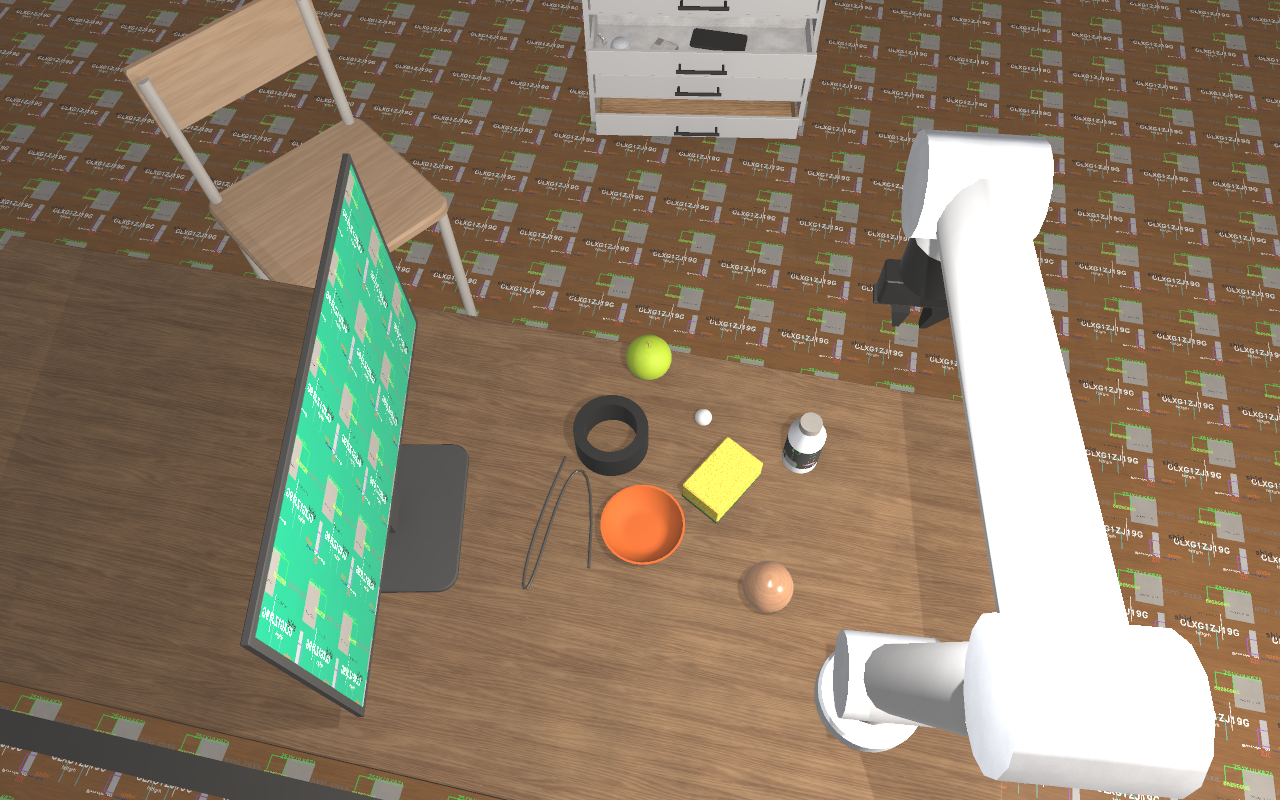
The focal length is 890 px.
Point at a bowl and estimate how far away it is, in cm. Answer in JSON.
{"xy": [642, 524], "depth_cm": 124.5}
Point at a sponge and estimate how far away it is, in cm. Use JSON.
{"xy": [721, 479], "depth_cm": 123.8}
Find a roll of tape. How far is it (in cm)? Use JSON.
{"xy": [611, 412], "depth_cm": 131.0}
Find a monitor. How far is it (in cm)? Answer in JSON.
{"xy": [351, 473], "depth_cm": 102.0}
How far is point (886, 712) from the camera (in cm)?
98.1
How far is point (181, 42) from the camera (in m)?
1.83
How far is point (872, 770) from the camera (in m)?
1.09
